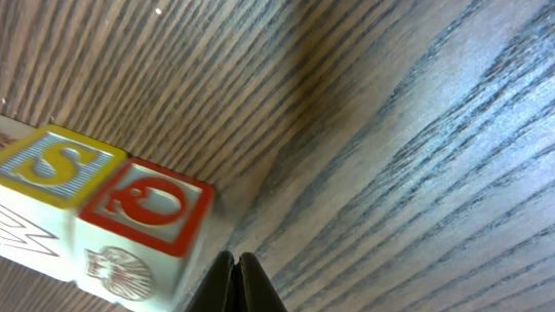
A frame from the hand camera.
### Give me the fingertip distance to the small cube at column 139, row 222. Give it in m.
0.030

